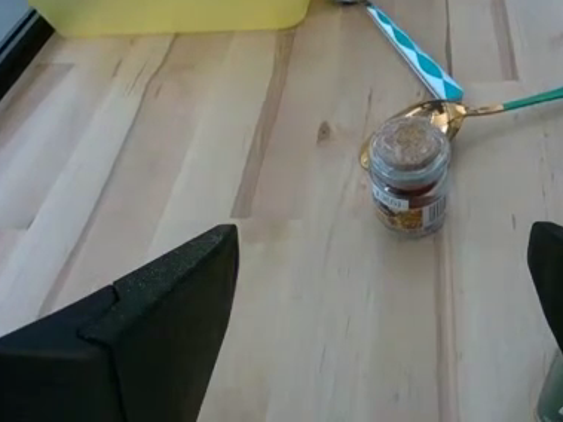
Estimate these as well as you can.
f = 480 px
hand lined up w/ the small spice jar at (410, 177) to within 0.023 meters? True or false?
False
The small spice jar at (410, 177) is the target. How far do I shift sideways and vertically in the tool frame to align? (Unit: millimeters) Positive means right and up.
(21, -28)
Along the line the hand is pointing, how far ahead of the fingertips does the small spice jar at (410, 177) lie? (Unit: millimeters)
107
